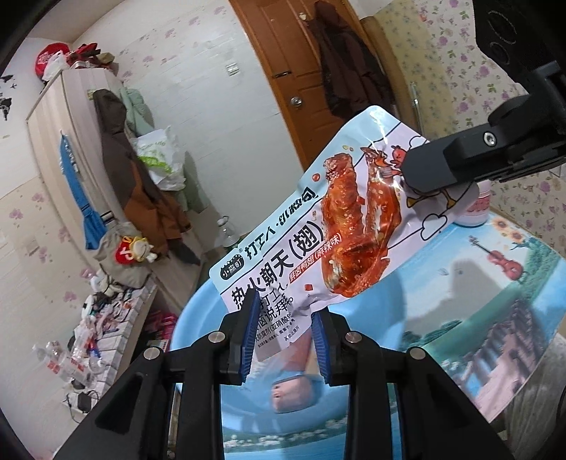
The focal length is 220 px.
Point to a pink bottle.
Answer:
(474, 212)

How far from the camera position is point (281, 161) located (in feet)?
4.95

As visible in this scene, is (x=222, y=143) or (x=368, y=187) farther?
(x=222, y=143)

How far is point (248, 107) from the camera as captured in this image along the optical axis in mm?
1287

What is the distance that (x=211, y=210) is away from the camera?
1608 millimetres

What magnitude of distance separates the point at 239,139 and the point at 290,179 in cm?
47.4

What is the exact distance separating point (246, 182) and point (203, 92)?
76.1 centimetres

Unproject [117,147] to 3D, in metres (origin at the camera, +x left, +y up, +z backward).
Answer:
(0.771, 0.429, -0.730)

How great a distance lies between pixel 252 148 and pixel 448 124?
1.39 meters

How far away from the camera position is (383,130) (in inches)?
3.34

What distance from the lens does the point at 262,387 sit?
7.71 inches

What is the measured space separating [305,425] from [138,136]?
58.60 inches

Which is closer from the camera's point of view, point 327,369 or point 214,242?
point 327,369

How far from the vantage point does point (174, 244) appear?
1.05 meters

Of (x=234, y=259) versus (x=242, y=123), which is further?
(x=242, y=123)

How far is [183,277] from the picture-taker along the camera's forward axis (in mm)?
1246

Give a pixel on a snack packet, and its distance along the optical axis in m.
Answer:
[340, 226], 0.094 m

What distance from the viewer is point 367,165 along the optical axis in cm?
8.9

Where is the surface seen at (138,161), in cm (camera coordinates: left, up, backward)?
(67.2, 36.4, -80.9)
